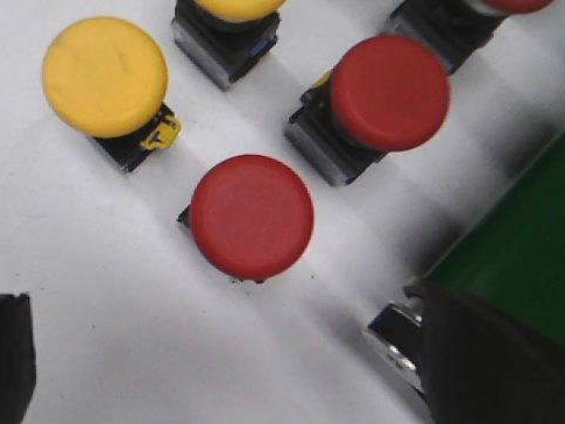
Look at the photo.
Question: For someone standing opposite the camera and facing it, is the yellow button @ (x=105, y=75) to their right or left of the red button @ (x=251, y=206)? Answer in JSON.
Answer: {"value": "right"}

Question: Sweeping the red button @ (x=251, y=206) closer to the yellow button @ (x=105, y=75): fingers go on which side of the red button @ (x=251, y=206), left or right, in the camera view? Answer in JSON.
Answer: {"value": "right"}

